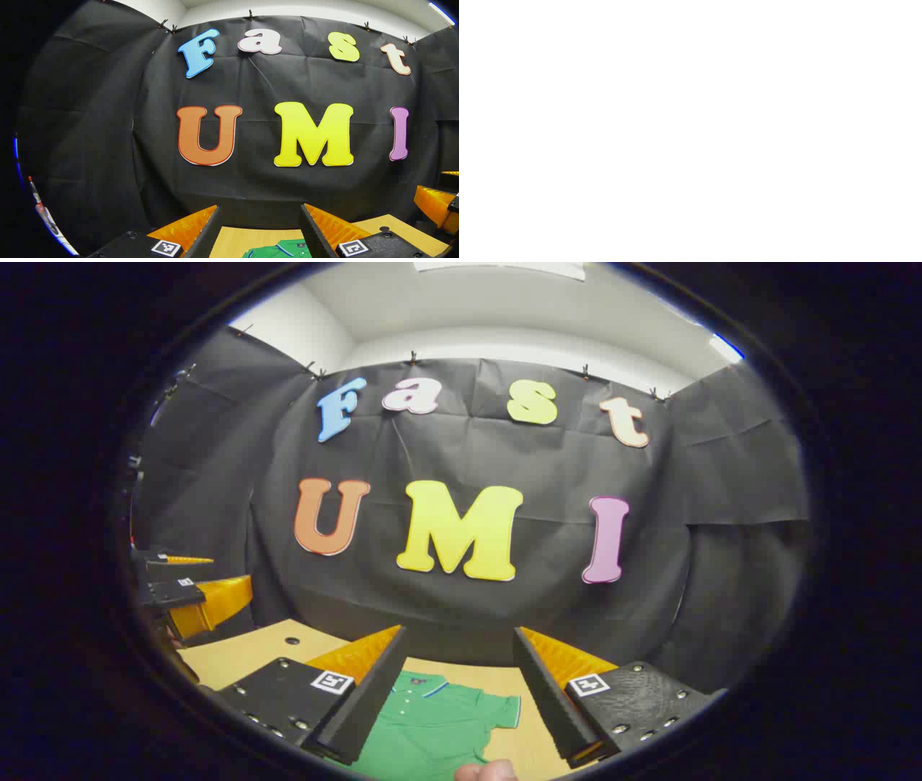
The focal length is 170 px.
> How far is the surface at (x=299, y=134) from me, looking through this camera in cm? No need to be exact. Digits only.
57
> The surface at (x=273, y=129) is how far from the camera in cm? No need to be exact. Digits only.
60
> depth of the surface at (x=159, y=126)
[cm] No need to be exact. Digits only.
70
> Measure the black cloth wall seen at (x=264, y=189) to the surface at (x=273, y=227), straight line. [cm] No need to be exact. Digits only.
21
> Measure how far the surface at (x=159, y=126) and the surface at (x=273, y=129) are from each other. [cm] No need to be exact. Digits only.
50
